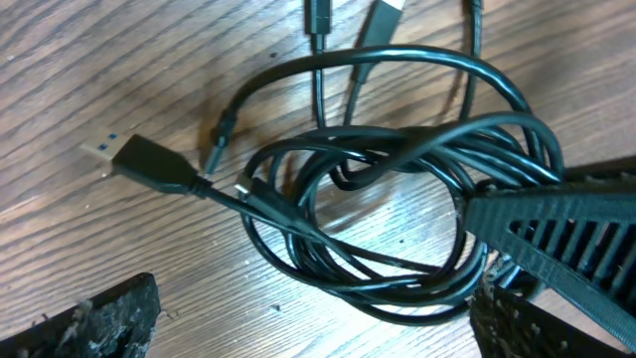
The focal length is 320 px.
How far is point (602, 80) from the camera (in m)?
0.191
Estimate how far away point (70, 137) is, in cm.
14.8
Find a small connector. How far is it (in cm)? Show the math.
Position in the image: (144, 160)
Opposite edges: (138, 181), (155, 143)
Size in the image = sqrt((155 - 138)^2 + (181 - 143)^2) = 42 px
True size ≈ 1.6 cm
Distance from the camera = focal length * true size / size in the image = 320 * 1.6 / 42 = 12.2 cm
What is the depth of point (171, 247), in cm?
17.8
